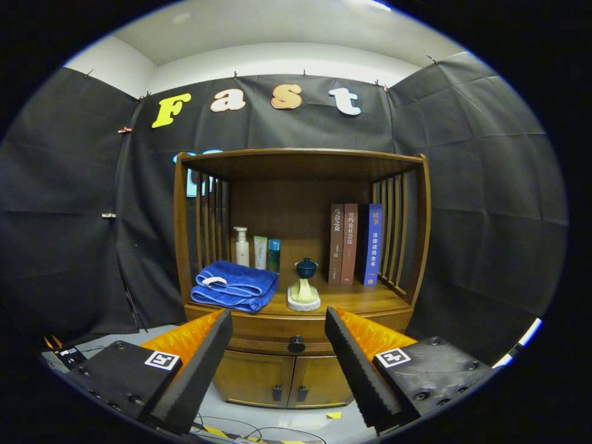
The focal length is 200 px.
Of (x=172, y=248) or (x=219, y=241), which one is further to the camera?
(x=172, y=248)

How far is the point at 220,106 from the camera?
104.7cm

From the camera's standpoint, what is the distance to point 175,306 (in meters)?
1.110

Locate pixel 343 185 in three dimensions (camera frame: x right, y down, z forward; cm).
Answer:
(17.9, -15.4, 72.7)

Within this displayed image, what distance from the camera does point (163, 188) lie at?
102.5cm

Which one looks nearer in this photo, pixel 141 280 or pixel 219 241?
pixel 219 241

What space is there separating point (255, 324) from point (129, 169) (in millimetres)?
1362

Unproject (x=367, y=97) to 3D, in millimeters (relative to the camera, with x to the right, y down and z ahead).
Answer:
(528, -1012, 1106)

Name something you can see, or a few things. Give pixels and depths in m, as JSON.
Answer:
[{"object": "dark round knob", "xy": [296, 344], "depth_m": 0.358}, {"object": "brown wooden cabinet", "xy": [300, 271], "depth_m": 0.633}, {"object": "countertop", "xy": [360, 300], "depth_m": 0.454}, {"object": "folded blue towel", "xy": [235, 285], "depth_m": 0.431}]

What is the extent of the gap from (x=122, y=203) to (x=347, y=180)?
133.4 centimetres

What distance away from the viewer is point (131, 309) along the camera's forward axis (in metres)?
0.946

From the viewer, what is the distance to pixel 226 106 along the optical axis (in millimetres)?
1049

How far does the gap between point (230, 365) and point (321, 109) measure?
1487 millimetres

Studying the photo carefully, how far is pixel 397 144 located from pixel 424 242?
3.367ft

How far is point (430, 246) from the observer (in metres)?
0.856

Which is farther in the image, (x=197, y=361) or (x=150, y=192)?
(x=150, y=192)

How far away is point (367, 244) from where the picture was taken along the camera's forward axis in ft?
1.807

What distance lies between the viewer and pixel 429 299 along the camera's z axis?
0.803 metres
